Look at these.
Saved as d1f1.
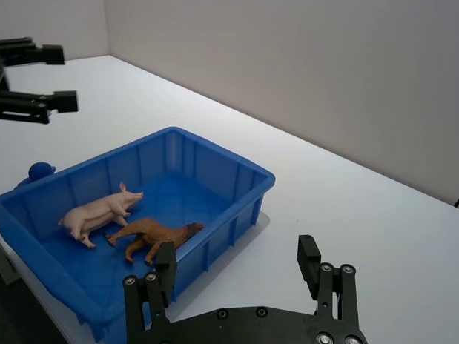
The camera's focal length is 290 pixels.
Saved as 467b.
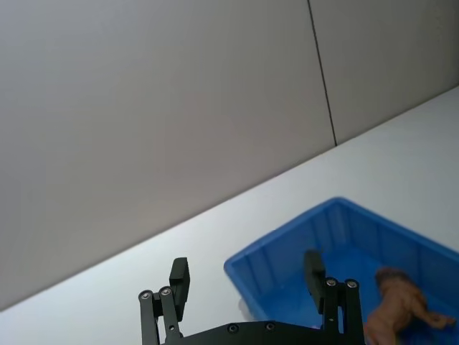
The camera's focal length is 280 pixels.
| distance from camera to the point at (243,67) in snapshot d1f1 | 62 cm |
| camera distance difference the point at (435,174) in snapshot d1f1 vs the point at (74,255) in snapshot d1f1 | 16 cm |
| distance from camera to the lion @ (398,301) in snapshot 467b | 26 cm |
